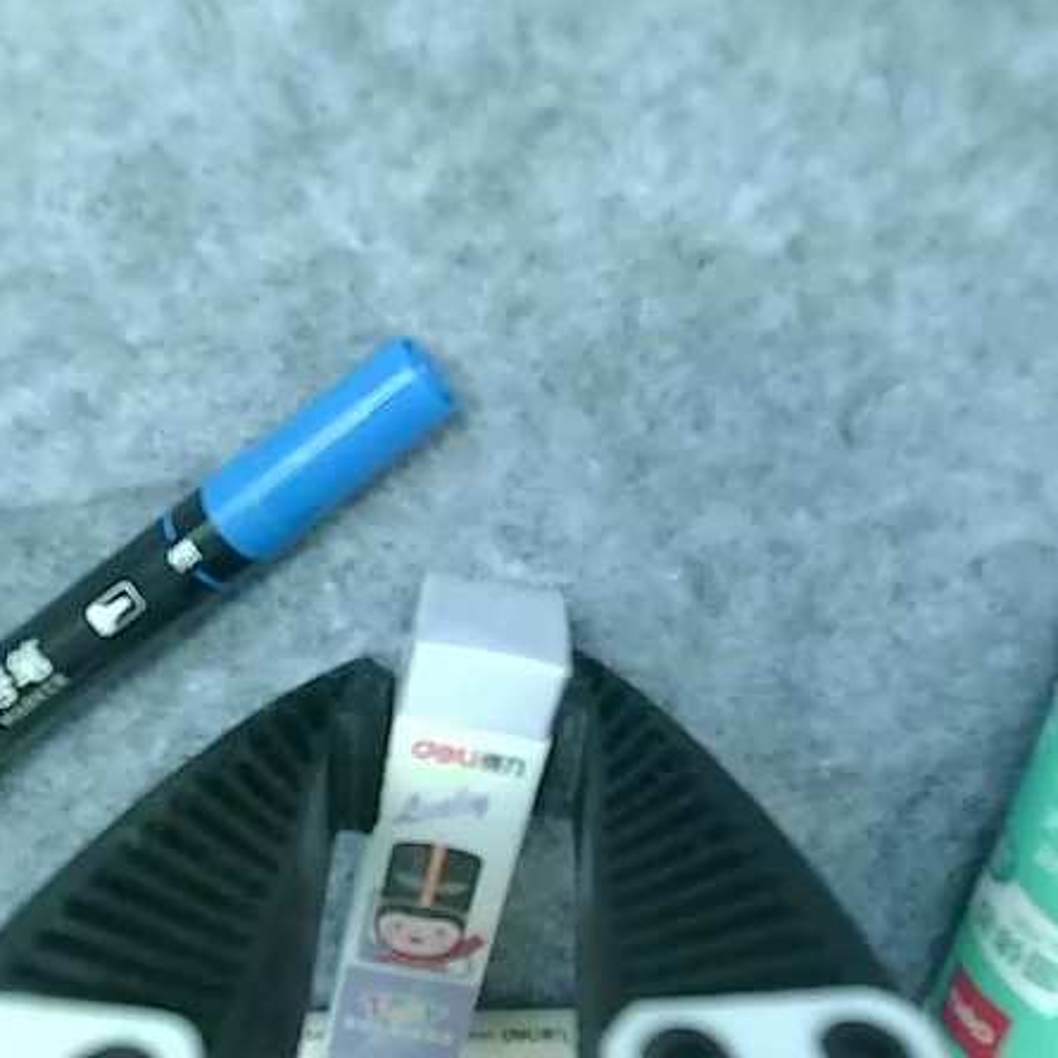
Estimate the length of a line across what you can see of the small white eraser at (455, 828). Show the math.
True span ≈ 1.4 cm
Endpoints: (379, 811), (520, 843)
Span in the image = √((520 − 379)² + (843 − 811)²) = 145 px
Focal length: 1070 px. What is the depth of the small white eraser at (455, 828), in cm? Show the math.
Depth = focal length × true span / span in the image = 1070 × 1.4 / 145 = 10.3 cm
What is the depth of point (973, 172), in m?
0.097
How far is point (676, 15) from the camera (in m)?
0.093
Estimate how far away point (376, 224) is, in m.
0.100
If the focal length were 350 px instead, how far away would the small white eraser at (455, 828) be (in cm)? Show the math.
Depth = focal length × true span / span in the image = 350 × 1.4 / 145 = 3.4 cm
